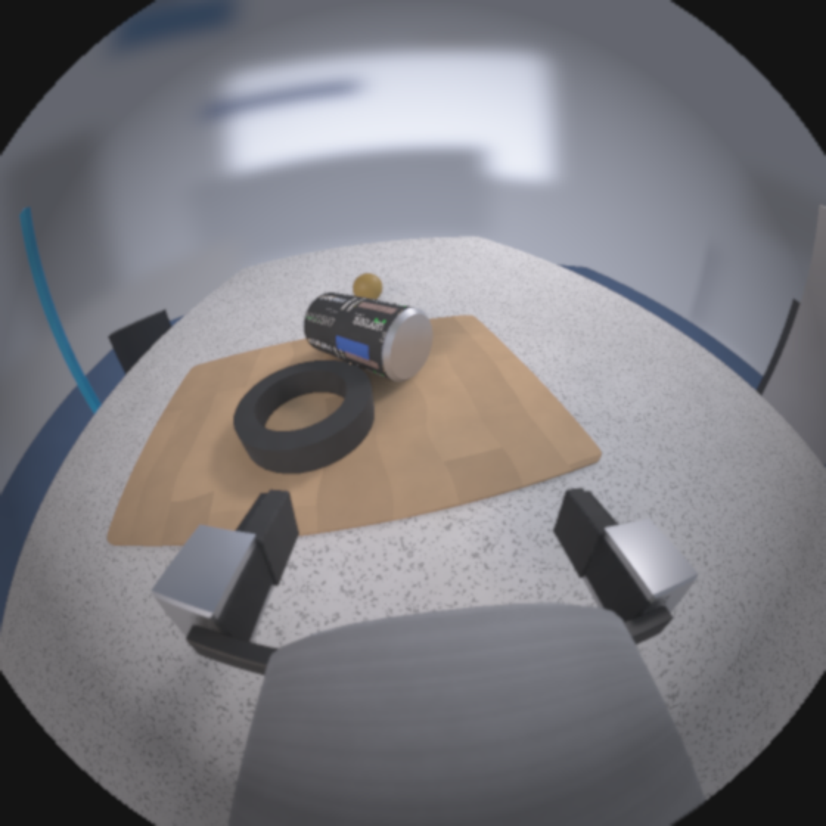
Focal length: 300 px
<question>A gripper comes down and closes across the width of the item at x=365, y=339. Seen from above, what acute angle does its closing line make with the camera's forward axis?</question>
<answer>38 deg</answer>
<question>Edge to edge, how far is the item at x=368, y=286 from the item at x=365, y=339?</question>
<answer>4.5 in</answer>
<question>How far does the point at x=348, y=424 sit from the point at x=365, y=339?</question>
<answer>3.2 in</answer>
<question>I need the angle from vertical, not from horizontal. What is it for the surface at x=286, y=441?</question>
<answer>89 deg</answer>
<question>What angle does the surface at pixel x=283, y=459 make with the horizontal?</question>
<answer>90 deg</answer>
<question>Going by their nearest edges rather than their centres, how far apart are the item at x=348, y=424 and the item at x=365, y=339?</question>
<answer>0.3 in</answer>
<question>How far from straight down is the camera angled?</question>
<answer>50 deg</answer>
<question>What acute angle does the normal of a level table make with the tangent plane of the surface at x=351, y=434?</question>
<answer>1 deg</answer>
